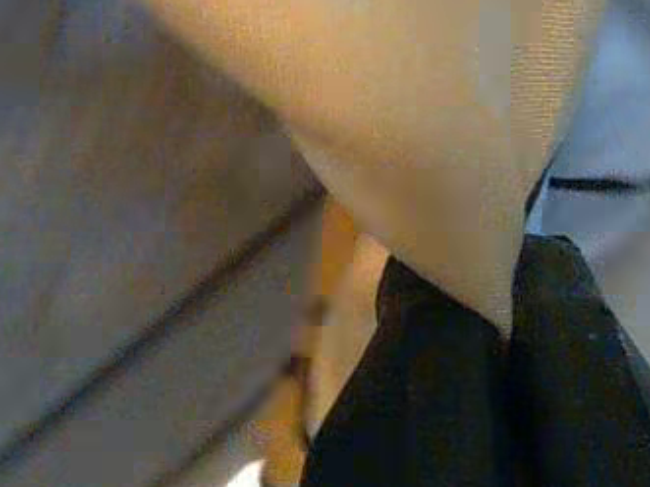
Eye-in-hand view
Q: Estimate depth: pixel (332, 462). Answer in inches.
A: Approx. 2.5 inches.
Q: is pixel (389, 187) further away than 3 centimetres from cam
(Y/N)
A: Y.
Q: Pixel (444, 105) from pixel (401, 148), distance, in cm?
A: Approx. 0.5 centimetres.
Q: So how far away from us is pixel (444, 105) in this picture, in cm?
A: Approx. 6.3 centimetres.
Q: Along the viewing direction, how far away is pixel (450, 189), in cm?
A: Approx. 6.6 centimetres.
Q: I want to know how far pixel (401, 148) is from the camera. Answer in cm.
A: Approx. 6.4 centimetres.
